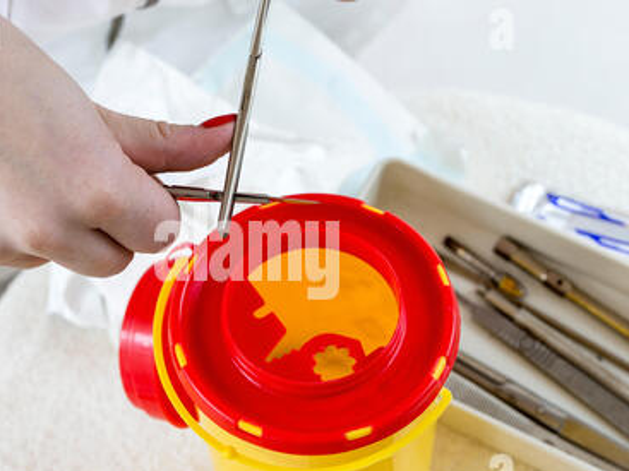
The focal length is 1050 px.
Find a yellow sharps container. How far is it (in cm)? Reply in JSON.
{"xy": [302, 357], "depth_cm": 46.6}
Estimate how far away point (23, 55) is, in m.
0.460
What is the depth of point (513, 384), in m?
0.584
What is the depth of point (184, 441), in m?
0.650
